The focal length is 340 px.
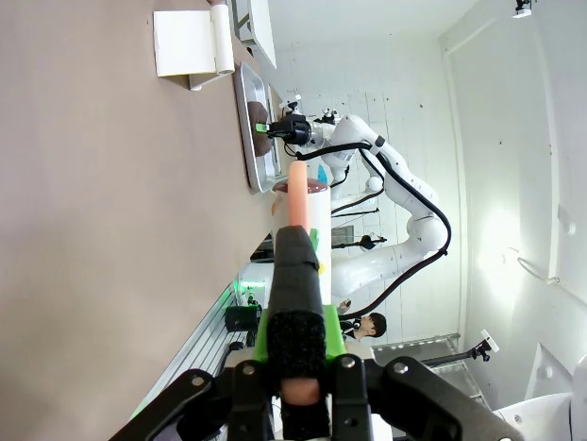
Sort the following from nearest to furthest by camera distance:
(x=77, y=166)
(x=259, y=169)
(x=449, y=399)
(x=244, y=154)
(x=449, y=399) < (x=77, y=166) < (x=244, y=154) < (x=259, y=169)

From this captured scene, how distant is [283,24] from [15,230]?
392.8 centimetres

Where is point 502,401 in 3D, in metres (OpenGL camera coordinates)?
(2.152, -1.834, -2.678)

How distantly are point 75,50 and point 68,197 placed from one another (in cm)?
13.9

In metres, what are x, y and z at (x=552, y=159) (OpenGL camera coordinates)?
(1.808, 0.461, -1.879)

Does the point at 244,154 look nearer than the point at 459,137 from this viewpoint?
Yes

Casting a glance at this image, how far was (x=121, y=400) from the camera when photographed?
0.846 feet

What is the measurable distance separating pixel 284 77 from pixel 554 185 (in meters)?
3.245

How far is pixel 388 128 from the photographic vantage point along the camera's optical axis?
3904 millimetres

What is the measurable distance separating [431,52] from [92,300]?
437.2 centimetres

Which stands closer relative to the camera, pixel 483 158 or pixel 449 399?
pixel 449 399

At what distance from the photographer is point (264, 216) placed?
1030 mm

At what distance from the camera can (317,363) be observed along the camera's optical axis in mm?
102

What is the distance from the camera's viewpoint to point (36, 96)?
197mm

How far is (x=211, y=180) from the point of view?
602 millimetres

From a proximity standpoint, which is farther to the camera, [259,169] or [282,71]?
[282,71]

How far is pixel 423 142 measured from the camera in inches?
151.47

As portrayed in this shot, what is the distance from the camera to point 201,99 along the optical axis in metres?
0.576

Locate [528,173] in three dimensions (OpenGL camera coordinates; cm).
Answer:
(186.0, 40.4, -225.2)

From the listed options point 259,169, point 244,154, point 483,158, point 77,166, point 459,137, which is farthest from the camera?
point 459,137

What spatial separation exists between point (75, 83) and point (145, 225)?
0.175 meters

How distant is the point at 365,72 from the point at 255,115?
11.159 ft

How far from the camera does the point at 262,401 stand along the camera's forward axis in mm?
88
